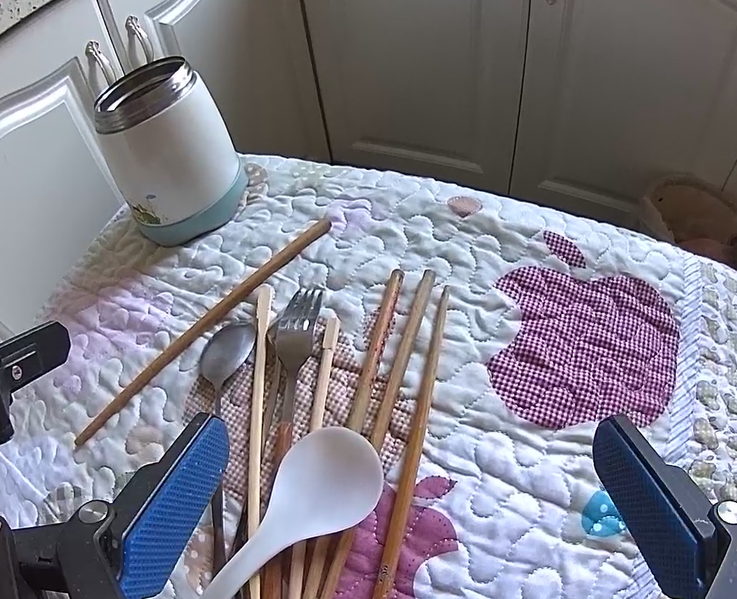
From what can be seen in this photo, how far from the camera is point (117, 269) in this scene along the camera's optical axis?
0.325m

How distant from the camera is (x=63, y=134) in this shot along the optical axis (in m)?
0.416

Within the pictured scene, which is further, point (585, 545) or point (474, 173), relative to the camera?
point (474, 173)

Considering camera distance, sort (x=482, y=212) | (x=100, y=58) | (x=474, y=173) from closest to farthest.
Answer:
(x=482, y=212) < (x=100, y=58) < (x=474, y=173)

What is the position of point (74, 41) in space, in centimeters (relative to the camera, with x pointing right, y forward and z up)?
(-36.9, 37.2, 31.0)

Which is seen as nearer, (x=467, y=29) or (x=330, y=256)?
(x=330, y=256)

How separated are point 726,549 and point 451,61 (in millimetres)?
861

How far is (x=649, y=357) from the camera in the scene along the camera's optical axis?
0.728 ft

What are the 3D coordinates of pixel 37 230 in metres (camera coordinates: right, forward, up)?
(-0.417, 0.424, 0.084)

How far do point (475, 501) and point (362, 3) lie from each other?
84.6cm

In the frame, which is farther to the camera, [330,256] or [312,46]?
[312,46]

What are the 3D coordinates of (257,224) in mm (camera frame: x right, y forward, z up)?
(-87, 327, 57)

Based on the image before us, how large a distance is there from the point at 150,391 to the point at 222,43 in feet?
2.006

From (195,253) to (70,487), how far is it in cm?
19.7

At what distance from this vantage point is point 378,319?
259 millimetres

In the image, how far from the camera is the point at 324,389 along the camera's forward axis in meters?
0.238

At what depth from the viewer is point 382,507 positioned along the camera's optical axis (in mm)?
199

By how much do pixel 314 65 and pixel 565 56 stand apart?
21.19 inches

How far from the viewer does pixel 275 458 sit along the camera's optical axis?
0.711 ft

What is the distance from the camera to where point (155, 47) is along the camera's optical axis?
49.3 centimetres

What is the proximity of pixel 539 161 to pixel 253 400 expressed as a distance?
809 mm

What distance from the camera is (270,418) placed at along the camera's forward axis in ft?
0.764

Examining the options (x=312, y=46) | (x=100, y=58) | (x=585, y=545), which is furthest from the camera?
(x=312, y=46)
